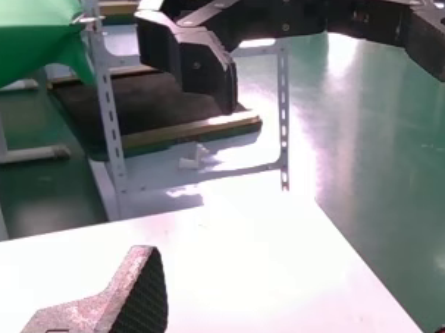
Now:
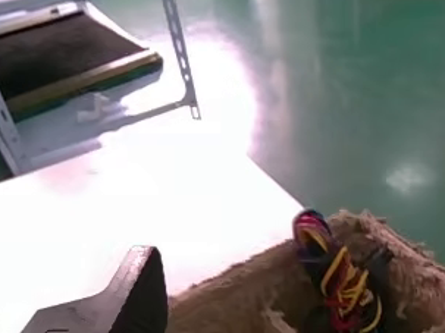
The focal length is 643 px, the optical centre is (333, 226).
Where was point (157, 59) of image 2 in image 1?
[258, 121]
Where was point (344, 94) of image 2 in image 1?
[419, 177]
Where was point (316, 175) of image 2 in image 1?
[381, 250]
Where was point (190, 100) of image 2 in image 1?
[281, 165]
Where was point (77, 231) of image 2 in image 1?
[186, 279]
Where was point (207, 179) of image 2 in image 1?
[307, 252]
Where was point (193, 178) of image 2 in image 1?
[293, 248]
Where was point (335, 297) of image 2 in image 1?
out of view
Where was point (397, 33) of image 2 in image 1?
out of view
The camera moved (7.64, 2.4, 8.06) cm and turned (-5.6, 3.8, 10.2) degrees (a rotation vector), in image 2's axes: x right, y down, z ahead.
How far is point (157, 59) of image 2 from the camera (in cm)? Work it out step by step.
Same point in image 1: (258, 121)
Lens distortion: small
With the camera's turn undone = (258, 121) rotated by (5.6, -3.8, -10.2) degrees = (189, 73)
Disparity in x = 189 - 157 = 32 px
Pixels from centre = 189 - 333 = -144 px
Depth = (focal length * move right - pixels from centre * move ahead) / disparity = (643 * 7.64 - (-144) * 8.06) / 32 = (4912.52 - (-1160.64)) / 32 = 6073.16 / 32 = 189.8 cm
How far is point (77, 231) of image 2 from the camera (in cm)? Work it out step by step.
Same point in image 1: (186, 279)
Lens distortion: small
With the camera's turn undone = (186, 279) rotated by (5.6, -3.8, -10.2) degrees = (148, 246)
Disparity in x = 148 - 77 = 71 px
Pixels from centre = 148 - 333 = -185 px
Depth = (focal length * move right - pixels from centre * move ahead) / disparity = (643 * 7.64 - (-185) * 8.06) / 71 = (4912.52 - (-1491.1)) / 71 = 6403.62 / 71 = 90.2 cm
